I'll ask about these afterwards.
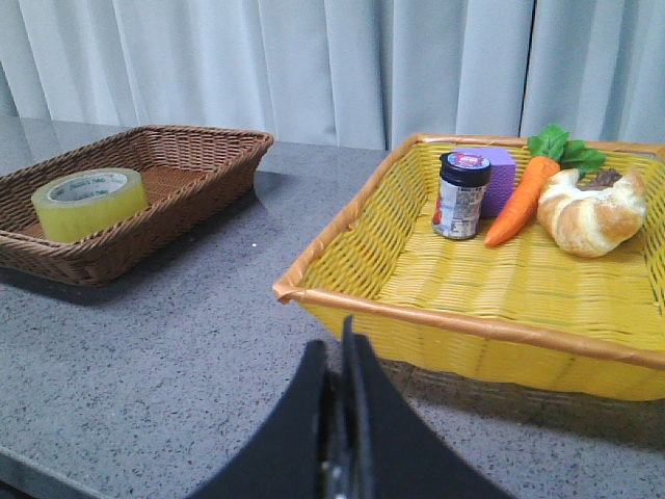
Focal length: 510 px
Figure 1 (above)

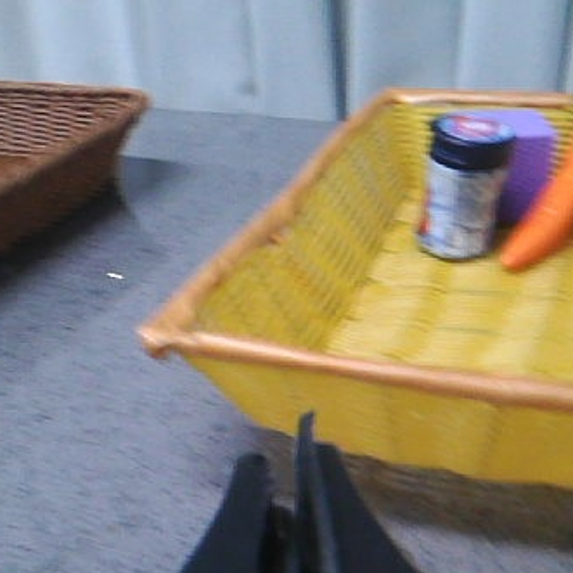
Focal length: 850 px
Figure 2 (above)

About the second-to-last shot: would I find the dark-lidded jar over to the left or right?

right

